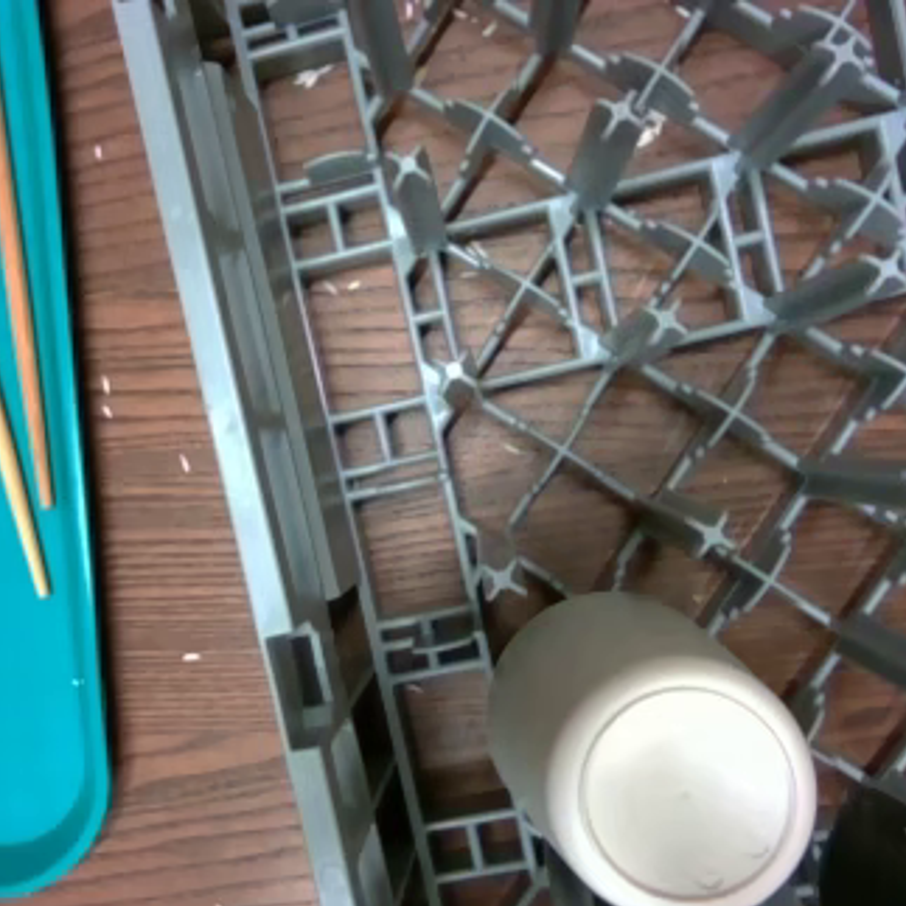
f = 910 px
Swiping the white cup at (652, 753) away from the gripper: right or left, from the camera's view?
right

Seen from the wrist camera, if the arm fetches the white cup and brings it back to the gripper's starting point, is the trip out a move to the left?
no

